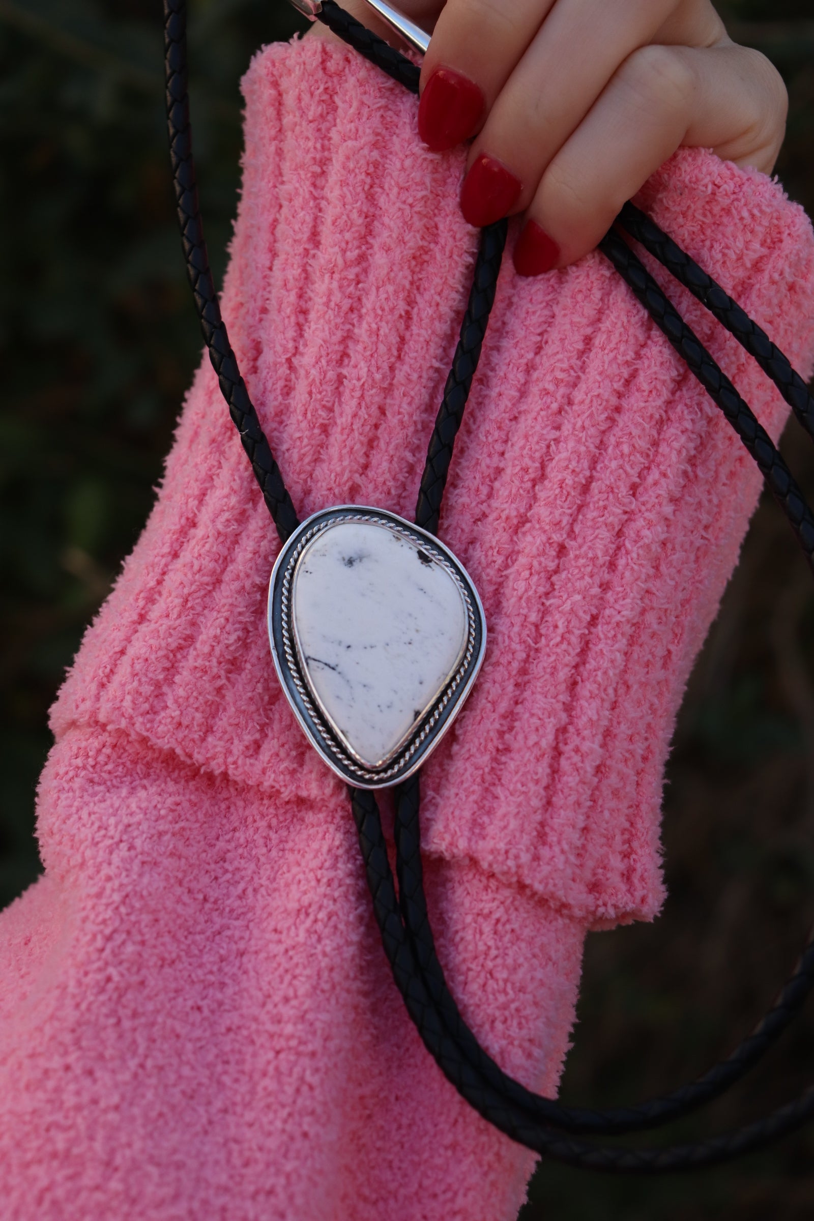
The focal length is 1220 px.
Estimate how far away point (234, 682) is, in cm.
20.9
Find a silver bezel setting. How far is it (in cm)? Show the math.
Location: (298, 678)
Endpoints: (340, 507), (396, 783)
Size in the image = sqrt((396 - 340)^2 + (783 - 507)^2) = 282 px
Real size: about 4.7 cm
Distance = focal length * real size / size in the image = 1220 * 4.7 / 282 = 20.3 cm
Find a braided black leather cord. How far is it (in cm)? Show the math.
Location: (459, 376)
Endpoints: (423, 525), (503, 220)
Size in the image = sqrt((503 - 423)^2 + (525 - 220)^2) = 315 px
Real size: about 5.5 cm
Distance = focal length * real size / size in the image = 1220 * 5.5 / 315 = 21.3 cm
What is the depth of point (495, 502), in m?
0.216
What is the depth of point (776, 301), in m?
0.214
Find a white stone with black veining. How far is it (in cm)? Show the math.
Location: (375, 634)
Endpoints: (360, 522), (387, 761)
Size in the image = sqrt((387 - 360)^2 + (761 - 522)^2) = 241 px
Real size: about 4.0 cm
Distance = focal length * real size / size in the image = 1220 * 4.0 / 241 = 20.2 cm
